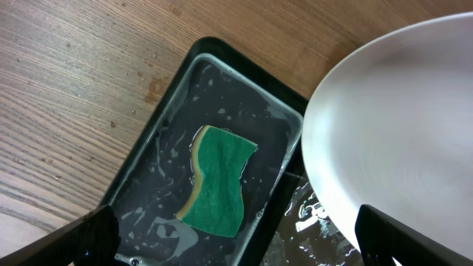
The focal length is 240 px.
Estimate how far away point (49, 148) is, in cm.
24.5
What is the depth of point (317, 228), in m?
0.341
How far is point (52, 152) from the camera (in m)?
0.246
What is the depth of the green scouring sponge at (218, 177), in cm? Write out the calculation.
Physical size ~ 11.8 cm
Endpoints: (205, 231), (229, 132)
Size in pixels = sqrt((229 - 205)**2 + (231 - 132)**2) = 102 px
Distance from the camera = focal length * physical size / size in pixels = 240 * 11.8 / 102 = 27.8 cm
